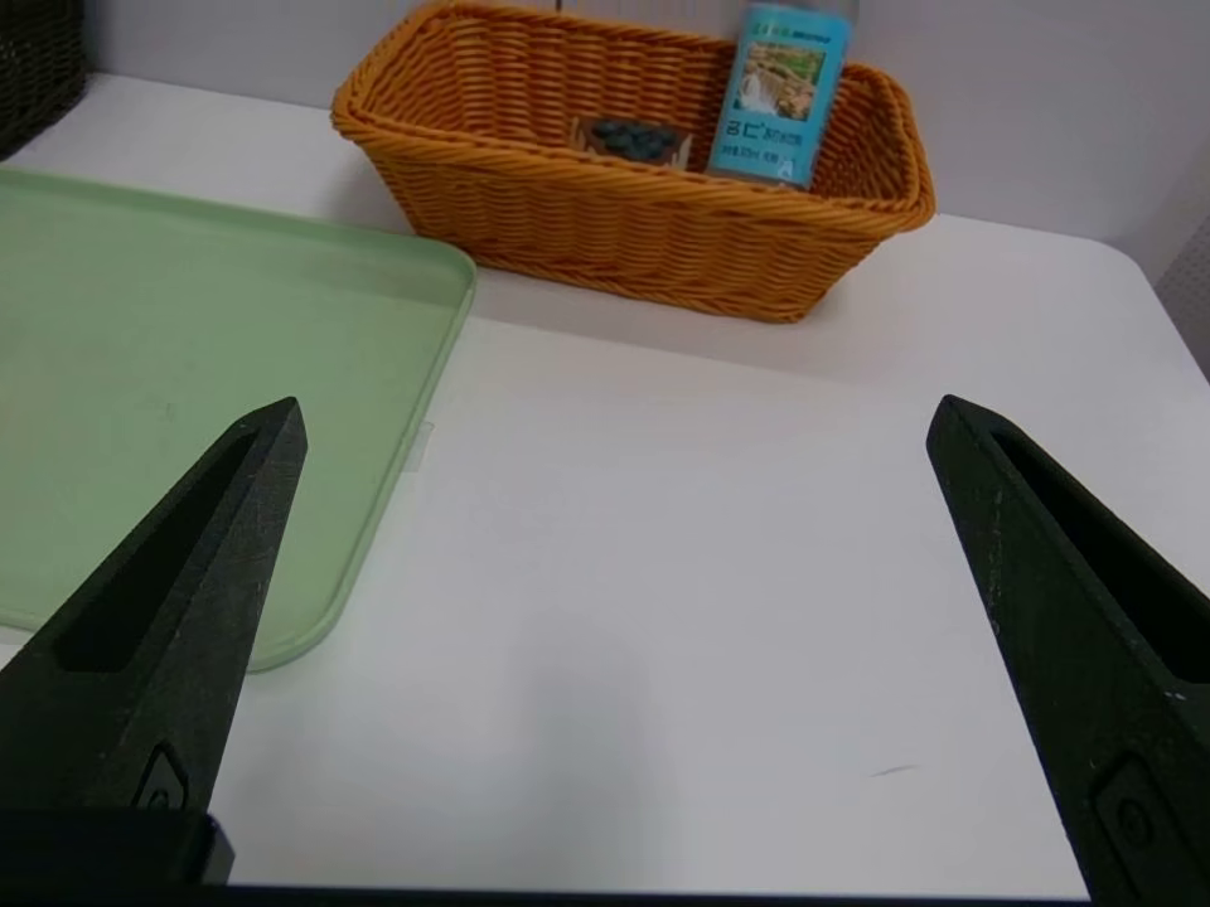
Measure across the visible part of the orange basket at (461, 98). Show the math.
Real span ~ 28.3 cm
Edge pixels: (333, 104), (932, 216)
Apparent span = sqrt((932 - 333)**2 + (216 - 104)**2) = 609 px
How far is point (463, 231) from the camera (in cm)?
43.5
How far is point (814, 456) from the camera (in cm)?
37.7
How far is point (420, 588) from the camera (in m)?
0.307
